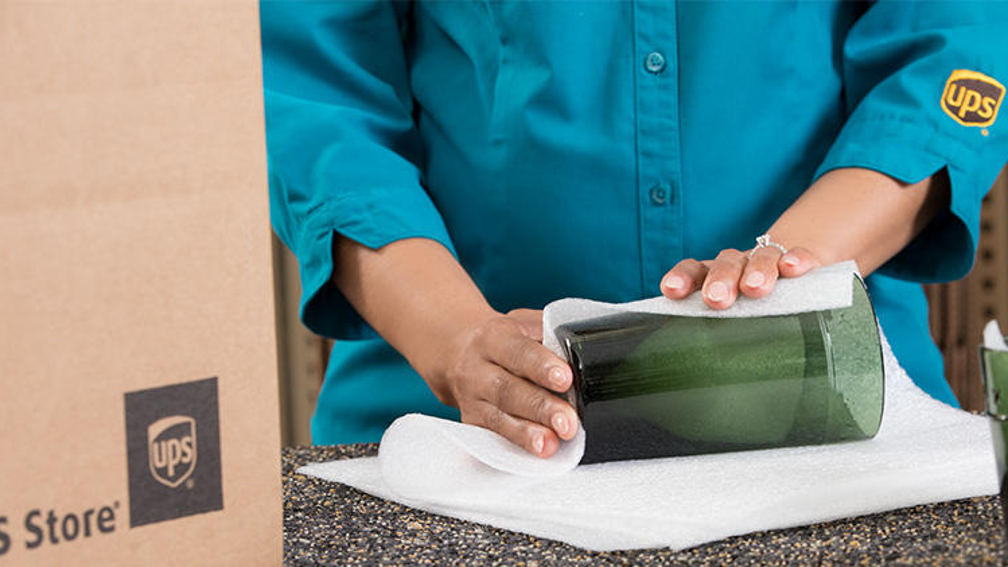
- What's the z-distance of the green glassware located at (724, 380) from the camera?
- 38.7 inches.
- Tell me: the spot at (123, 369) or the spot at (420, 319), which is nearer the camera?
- The spot at (123, 369).
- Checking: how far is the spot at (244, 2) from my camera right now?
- 32.6 inches.
